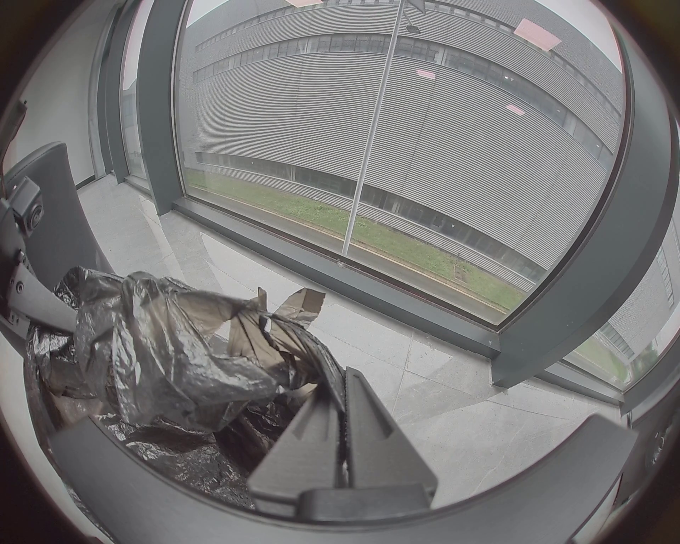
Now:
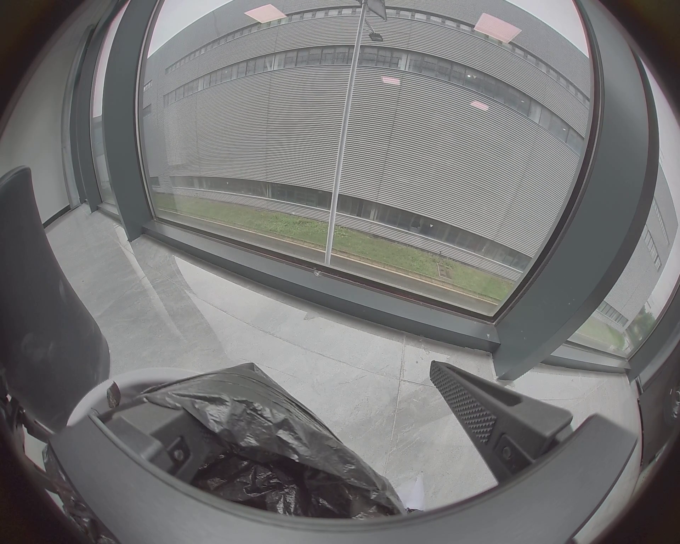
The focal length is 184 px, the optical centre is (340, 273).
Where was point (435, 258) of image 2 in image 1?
[452, 257]
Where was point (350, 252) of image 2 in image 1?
[368, 243]
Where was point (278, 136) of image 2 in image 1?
[307, 121]
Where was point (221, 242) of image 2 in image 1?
[243, 221]
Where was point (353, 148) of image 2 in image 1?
[383, 140]
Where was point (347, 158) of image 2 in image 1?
[376, 149]
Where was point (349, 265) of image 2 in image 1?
[367, 255]
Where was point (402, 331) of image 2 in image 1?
[412, 324]
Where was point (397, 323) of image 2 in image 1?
[407, 316]
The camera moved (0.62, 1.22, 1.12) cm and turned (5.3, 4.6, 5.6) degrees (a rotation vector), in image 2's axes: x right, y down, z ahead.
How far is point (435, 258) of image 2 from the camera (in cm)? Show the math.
Same point in image 1: (452, 257)
Lens distortion: too large to triangulate
Estimated depth ≈ 39.0 cm
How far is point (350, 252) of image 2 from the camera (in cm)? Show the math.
Same point in image 1: (368, 243)
Lens distortion: small
Corrected for the turn = (368, 243) rotated by (-5.3, -4.6, -5.6) degrees = (351, 259)
Shift in y = 259 - 252 = 7 px, too small to triangulate
Estimated depth ≈ 44.6 cm
